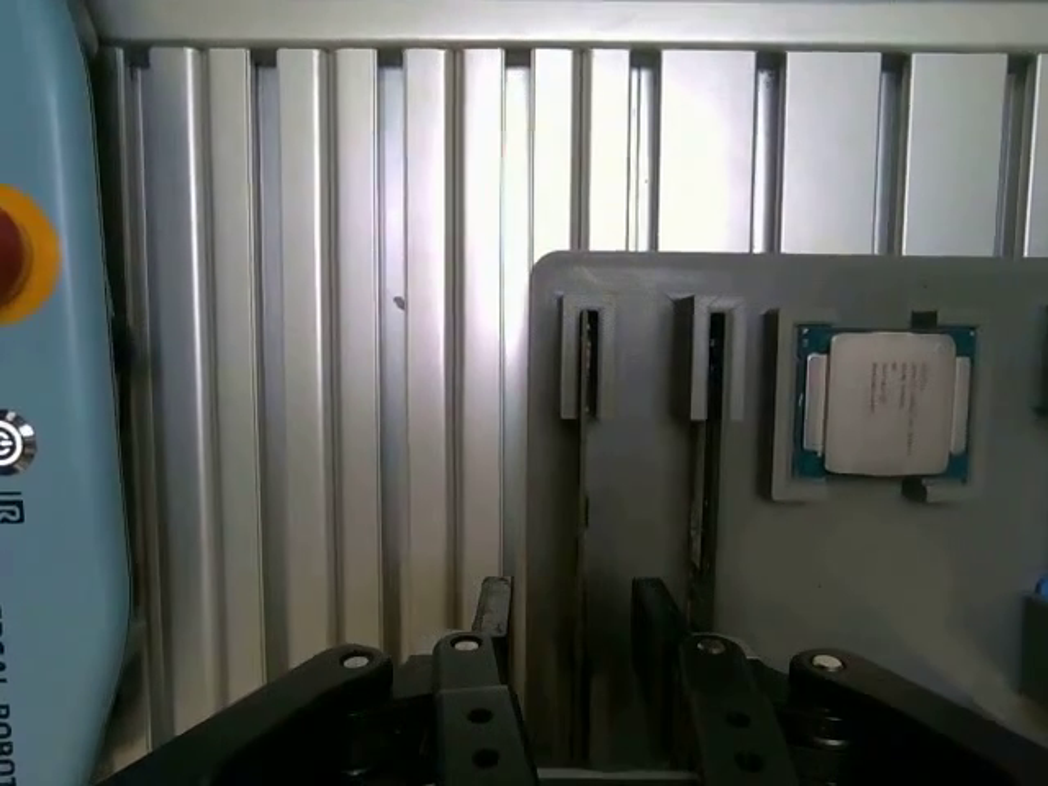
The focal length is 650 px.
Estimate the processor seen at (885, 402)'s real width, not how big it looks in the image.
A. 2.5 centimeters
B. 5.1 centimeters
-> B
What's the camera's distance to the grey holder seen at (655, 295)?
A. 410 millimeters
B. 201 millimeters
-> B
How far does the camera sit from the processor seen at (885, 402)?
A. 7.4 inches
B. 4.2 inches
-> A
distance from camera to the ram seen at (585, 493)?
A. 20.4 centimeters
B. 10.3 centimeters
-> A
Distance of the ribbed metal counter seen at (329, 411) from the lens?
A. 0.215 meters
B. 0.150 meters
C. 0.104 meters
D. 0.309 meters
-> A
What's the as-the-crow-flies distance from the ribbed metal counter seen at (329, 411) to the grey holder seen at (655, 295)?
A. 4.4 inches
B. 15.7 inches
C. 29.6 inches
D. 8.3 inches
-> A
